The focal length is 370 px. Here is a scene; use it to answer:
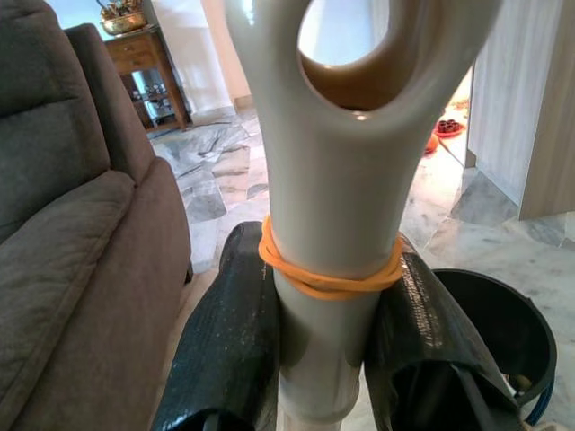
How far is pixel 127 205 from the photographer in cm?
86.4

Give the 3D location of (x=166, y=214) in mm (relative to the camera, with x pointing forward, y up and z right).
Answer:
(1018, -1, -344)

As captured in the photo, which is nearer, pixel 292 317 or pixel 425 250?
pixel 292 317

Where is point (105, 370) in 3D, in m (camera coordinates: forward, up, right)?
(0.621, -0.266, -0.314)

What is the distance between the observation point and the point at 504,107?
1.178 meters

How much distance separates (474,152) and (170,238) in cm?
116.2

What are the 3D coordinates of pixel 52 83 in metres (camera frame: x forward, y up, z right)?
(0.837, 0.296, -0.543)

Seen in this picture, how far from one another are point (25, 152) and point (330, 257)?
3.296ft

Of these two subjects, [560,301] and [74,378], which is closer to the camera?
[74,378]

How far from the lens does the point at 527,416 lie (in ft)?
1.901

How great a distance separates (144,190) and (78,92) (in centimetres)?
26.8

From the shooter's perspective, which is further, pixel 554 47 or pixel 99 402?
pixel 554 47

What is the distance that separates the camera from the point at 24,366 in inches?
18.28

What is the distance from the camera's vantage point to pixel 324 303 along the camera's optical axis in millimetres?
62

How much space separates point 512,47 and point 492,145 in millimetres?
326

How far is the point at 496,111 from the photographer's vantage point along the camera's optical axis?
1.229 meters

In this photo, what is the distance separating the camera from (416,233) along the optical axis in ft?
4.139

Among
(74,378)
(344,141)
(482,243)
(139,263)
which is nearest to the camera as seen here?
(344,141)

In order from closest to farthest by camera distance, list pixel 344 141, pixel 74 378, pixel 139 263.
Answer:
pixel 344 141 → pixel 74 378 → pixel 139 263

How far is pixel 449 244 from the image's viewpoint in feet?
3.892

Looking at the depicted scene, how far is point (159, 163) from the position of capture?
1069mm

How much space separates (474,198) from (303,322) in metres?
1.445

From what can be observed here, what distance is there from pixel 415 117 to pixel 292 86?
23mm
